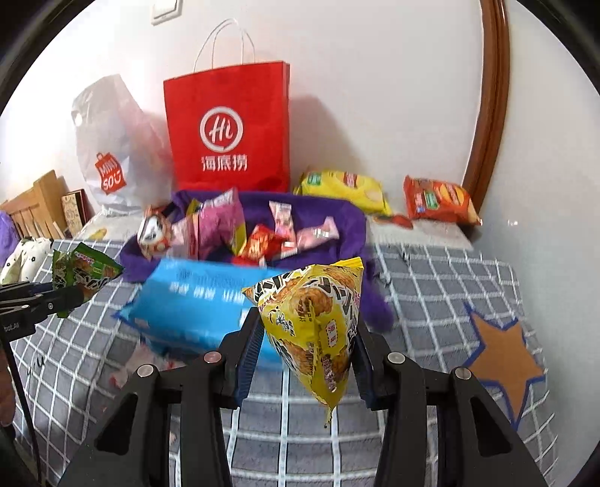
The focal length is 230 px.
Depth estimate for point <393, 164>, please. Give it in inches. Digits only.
19.6

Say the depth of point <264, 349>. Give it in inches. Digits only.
6.5

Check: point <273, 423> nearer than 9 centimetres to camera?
Nope.

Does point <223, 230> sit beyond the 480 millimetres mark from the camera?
Nope.

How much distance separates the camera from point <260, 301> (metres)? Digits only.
0.102

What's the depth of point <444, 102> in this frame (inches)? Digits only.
15.1

